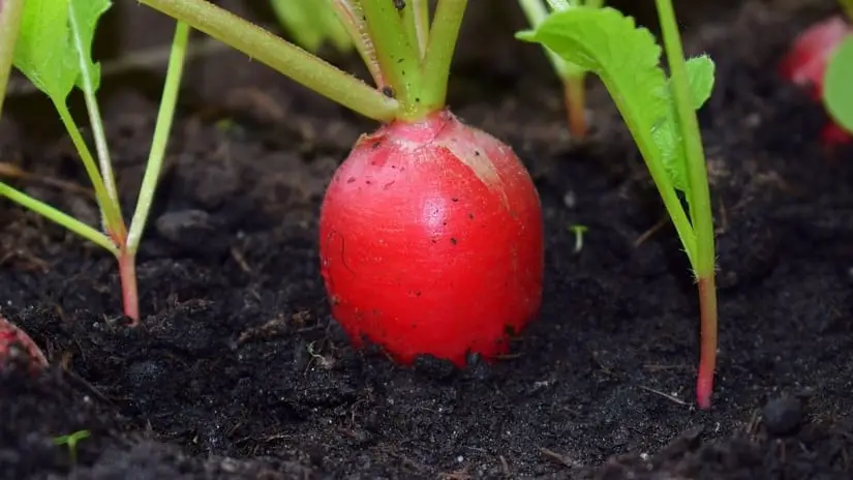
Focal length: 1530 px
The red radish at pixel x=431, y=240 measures three centimetres across.
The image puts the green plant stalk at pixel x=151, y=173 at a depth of twenty centimetres.
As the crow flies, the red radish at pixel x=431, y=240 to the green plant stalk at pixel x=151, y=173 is four centimetres.
